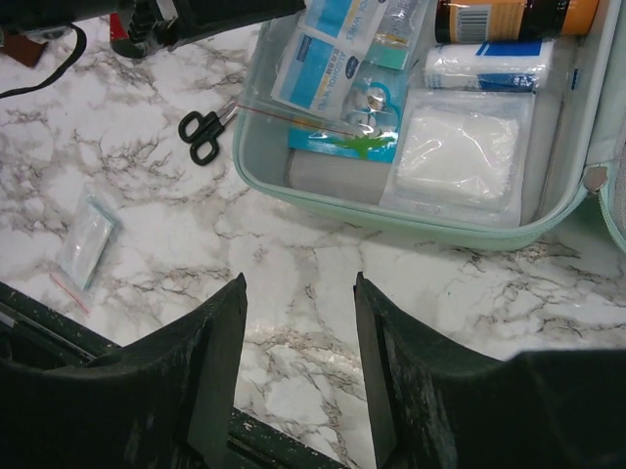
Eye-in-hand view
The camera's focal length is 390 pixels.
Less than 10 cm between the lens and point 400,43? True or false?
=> False
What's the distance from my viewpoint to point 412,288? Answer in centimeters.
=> About 30.3 cm
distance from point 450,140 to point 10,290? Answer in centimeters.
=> About 56.4 cm
